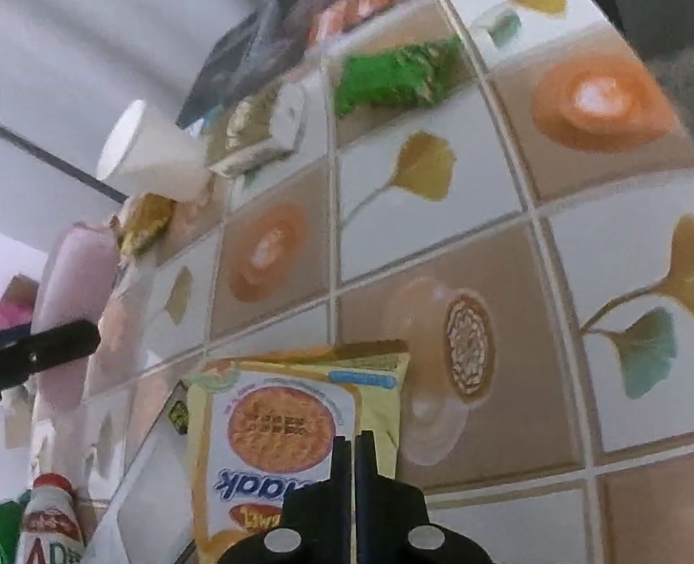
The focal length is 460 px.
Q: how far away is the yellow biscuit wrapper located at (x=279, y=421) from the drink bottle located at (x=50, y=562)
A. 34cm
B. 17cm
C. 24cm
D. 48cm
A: C.
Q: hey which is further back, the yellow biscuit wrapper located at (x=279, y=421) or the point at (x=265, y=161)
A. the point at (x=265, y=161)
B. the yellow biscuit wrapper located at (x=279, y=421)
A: A.
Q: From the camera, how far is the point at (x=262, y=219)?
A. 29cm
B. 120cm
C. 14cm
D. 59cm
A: A.
